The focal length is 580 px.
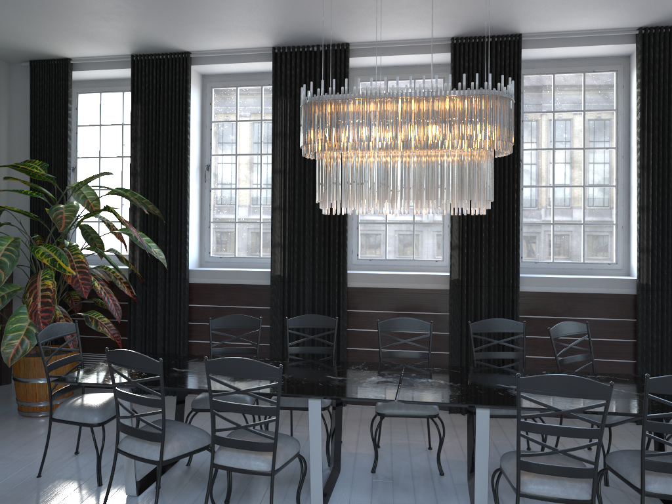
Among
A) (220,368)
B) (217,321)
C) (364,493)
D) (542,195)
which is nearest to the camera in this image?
(220,368)

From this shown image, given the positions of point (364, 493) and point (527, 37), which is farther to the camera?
point (527, 37)

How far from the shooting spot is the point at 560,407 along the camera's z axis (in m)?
2.93

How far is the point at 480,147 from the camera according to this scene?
330 centimetres

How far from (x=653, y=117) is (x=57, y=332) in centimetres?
487

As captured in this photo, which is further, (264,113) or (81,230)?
(264,113)

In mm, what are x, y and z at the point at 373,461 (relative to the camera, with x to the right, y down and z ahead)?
(260, 1603, 4012)

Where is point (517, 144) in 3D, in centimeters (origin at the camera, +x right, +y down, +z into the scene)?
(157, -73, 503)

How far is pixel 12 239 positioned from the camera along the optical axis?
4.70 meters

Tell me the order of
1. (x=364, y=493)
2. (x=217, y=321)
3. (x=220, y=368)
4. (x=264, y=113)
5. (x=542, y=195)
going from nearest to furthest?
(x=220, y=368), (x=364, y=493), (x=217, y=321), (x=542, y=195), (x=264, y=113)

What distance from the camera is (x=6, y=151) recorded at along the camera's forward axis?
6.01m

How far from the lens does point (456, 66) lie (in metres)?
5.11

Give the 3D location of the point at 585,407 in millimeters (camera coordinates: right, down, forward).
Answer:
(1092, 782, 2549)

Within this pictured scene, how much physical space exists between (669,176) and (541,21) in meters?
1.66

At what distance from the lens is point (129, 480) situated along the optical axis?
3407mm

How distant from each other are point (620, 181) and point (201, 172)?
402 centimetres

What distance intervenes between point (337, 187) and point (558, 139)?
2.90 meters

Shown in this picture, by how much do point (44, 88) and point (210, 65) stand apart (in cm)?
174

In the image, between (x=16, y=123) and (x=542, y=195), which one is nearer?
(x=542, y=195)

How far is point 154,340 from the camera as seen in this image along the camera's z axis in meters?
5.60

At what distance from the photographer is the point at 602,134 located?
5.30 metres

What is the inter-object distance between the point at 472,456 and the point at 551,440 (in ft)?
3.71

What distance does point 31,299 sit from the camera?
433cm
